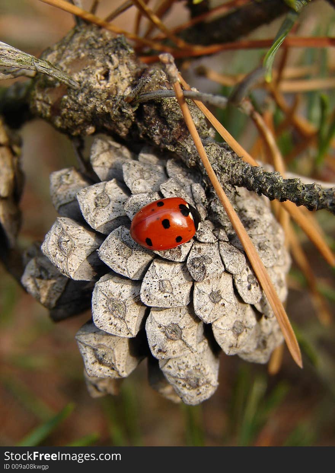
Quick one: is the pine cone near [155, 281] under 2 cm wide? (Y/N)
N
Please, the length of the pine needle near [238, 224], in cm?
3.8
At what distance from the camera does the pine needle near [238, 224] appear, in cm?
5.6
